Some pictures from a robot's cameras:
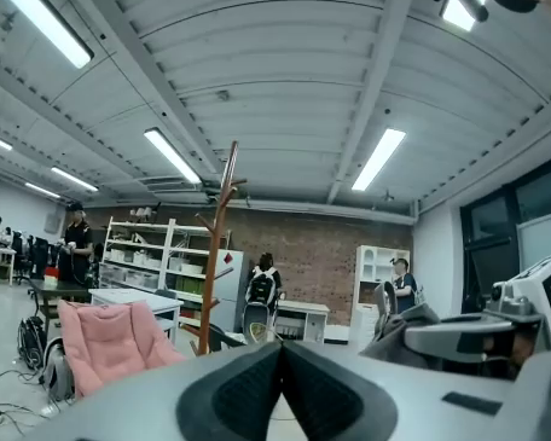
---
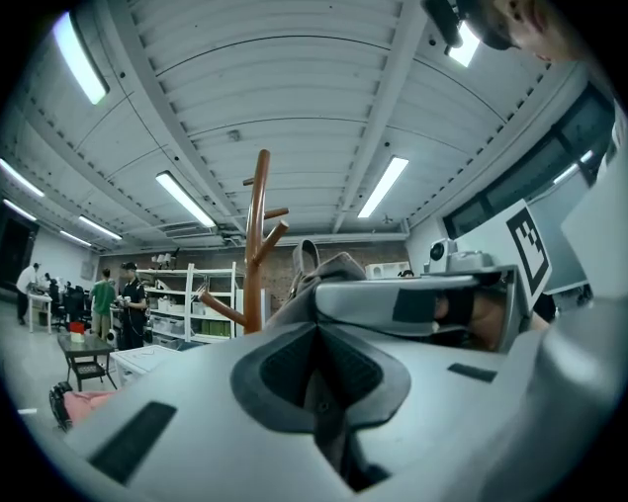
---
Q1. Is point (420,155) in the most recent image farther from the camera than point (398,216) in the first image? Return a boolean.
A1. false

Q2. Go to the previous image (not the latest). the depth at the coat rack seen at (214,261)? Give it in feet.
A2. 2.0

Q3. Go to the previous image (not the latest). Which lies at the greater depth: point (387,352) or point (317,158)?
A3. point (317,158)

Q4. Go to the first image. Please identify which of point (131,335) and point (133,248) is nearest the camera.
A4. point (131,335)

